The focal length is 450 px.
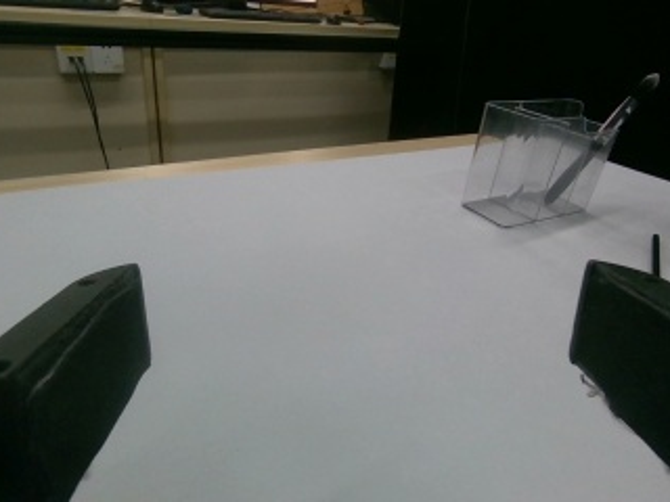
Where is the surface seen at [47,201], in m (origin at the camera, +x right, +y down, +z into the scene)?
(-0.241, -0.041, 0.366)

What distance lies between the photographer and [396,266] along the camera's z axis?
13.28 inches

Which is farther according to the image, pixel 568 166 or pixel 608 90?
pixel 608 90

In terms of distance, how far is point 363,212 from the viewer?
0.414 meters

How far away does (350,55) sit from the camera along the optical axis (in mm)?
1724

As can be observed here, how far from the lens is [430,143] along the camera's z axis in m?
0.709

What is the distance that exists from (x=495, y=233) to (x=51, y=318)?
38.6 cm

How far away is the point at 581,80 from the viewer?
113.4 centimetres

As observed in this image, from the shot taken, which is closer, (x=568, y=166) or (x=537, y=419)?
(x=537, y=419)

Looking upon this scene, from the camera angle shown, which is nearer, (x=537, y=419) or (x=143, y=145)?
(x=537, y=419)

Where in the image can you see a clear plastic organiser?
[532, 162]

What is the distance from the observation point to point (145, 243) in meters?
0.328

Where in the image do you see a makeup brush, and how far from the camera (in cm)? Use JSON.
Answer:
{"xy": [601, 132], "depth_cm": 41.2}

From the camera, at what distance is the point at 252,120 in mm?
1620

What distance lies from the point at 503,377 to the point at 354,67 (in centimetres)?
170.1

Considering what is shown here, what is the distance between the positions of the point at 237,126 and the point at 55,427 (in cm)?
164.4

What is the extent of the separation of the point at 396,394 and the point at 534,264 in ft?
0.635

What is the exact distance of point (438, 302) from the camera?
304mm

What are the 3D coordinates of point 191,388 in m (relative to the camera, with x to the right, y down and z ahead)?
(-0.070, 0.067, 0.217)
